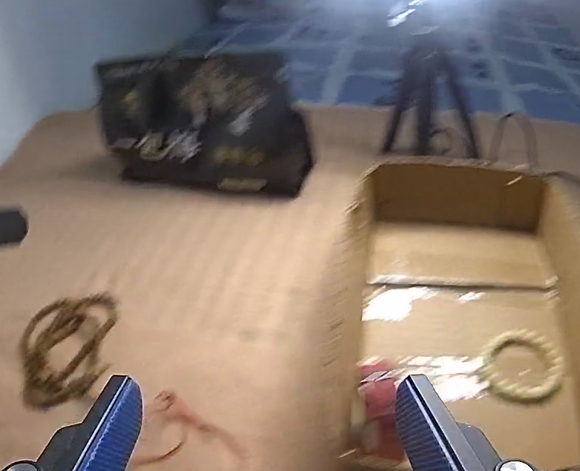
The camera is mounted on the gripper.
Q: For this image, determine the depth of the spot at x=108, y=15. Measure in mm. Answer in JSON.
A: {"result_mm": 799}
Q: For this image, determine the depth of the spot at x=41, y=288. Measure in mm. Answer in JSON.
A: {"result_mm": 392}
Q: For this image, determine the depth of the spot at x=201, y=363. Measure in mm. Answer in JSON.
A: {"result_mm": 314}
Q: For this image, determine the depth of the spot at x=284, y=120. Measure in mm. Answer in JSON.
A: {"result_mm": 414}
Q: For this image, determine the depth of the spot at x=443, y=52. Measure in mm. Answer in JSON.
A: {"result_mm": 372}
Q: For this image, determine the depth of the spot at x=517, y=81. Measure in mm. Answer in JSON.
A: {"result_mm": 690}
